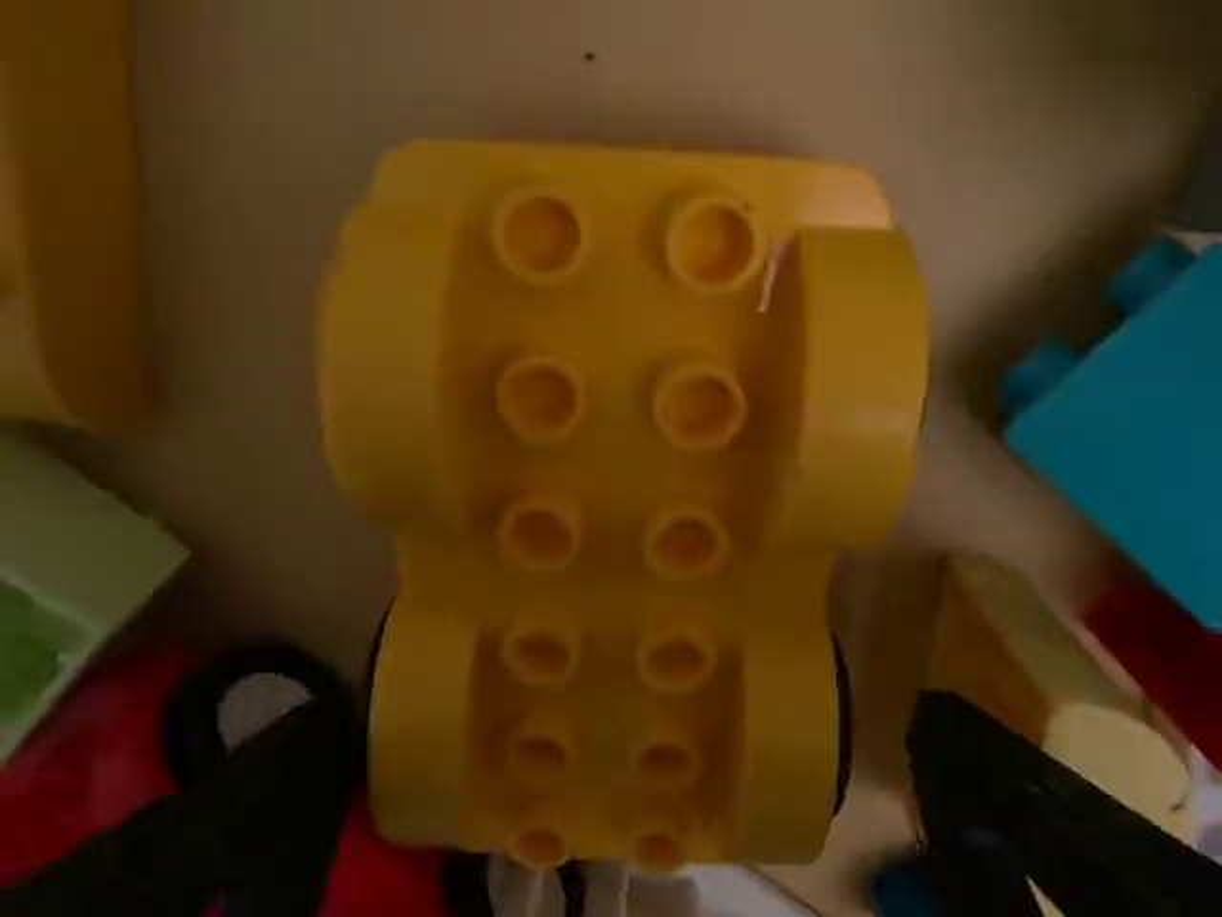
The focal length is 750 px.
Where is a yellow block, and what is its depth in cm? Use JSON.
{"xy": [625, 377], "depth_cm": 7.4}
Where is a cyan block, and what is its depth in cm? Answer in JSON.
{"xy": [1127, 434], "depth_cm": 8.1}
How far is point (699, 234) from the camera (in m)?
0.069
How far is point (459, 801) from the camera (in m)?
0.091
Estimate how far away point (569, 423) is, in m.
0.073
